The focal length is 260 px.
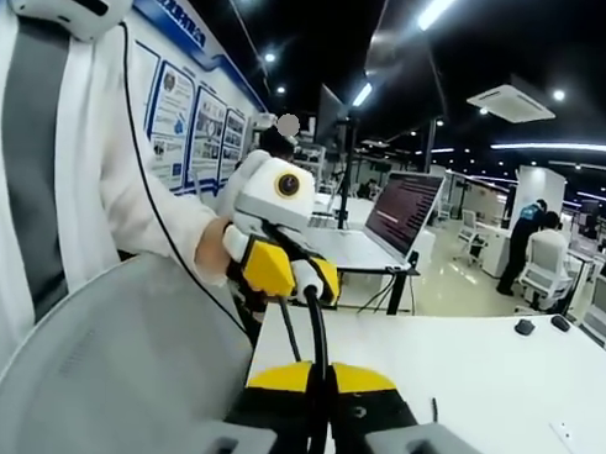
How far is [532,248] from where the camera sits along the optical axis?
76.00 inches

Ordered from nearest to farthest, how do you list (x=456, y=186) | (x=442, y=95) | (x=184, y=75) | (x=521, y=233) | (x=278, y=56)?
1. (x=442, y=95)
2. (x=184, y=75)
3. (x=521, y=233)
4. (x=278, y=56)
5. (x=456, y=186)

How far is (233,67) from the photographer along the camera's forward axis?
2845 mm

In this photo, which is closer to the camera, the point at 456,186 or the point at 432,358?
the point at 432,358

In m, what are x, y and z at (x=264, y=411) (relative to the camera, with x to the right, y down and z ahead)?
(-0.013, 0.056, 0.065)

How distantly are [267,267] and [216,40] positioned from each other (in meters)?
3.108

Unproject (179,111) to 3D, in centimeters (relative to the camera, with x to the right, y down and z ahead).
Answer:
(-111.2, -104.0, 197.8)

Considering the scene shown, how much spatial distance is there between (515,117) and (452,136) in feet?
6.990

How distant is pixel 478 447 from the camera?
0.722ft

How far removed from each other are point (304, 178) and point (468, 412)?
18.52 inches

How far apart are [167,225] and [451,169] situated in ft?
19.345

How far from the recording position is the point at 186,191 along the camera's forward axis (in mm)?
2448

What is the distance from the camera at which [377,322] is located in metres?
0.607

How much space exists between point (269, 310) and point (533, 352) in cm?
75.2

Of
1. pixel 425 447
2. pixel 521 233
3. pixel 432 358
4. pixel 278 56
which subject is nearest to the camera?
pixel 425 447

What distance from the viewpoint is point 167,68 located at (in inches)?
62.56

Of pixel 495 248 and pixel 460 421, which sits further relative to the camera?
pixel 495 248

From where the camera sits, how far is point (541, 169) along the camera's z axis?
3.934 meters

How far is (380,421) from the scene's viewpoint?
0.194 feet

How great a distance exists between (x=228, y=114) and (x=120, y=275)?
3.422 m

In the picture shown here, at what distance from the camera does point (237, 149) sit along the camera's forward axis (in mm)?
3827

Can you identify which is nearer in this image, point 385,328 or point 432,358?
point 432,358

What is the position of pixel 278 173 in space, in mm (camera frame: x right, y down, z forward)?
(-25, -54, 256)
